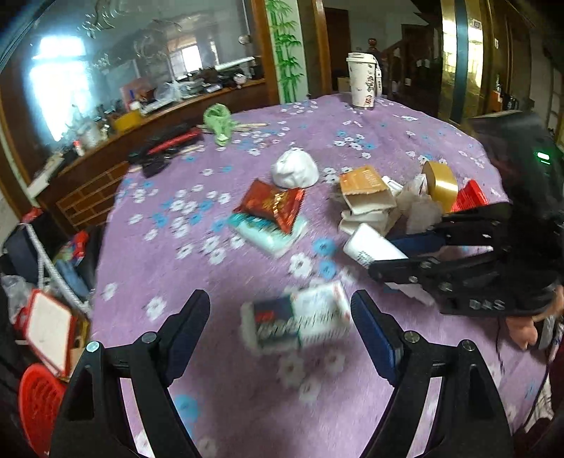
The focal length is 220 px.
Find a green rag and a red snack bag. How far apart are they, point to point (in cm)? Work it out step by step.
Green rag: pixel (220, 122), depth: about 46.9 cm
Red snack bag: pixel (273, 206), depth: about 21.9 cm
Gap in the image plane: about 28.5 cm
Depth gap = 46.9 - 21.9 = 25.0 cm
Total distance = sqrt(gap in the image plane^2 + depth gap^2) = sqrt(28.5^2 + 25.0^2) = 37.9 cm
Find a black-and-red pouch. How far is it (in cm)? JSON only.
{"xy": [165, 146], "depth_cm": 43.7}
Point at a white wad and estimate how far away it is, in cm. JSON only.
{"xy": [296, 169], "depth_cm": 26.9}
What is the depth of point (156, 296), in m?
0.203
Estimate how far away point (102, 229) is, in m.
0.744
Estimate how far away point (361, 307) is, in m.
0.098
